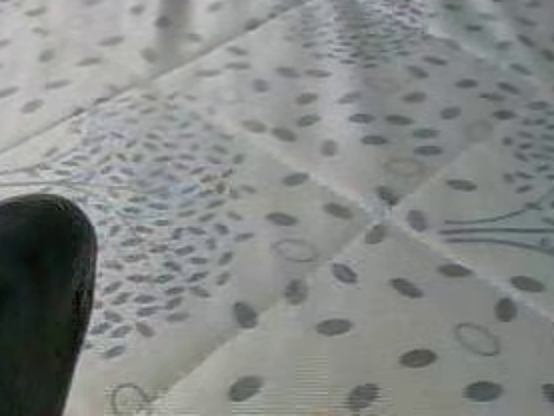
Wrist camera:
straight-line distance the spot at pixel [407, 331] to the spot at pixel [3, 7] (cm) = 21
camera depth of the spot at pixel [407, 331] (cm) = 20
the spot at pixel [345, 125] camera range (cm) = 26
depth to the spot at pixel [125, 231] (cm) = 22
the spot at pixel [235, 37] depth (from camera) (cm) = 30
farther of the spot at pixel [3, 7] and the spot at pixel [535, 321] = spot at pixel [3, 7]
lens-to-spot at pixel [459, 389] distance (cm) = 19
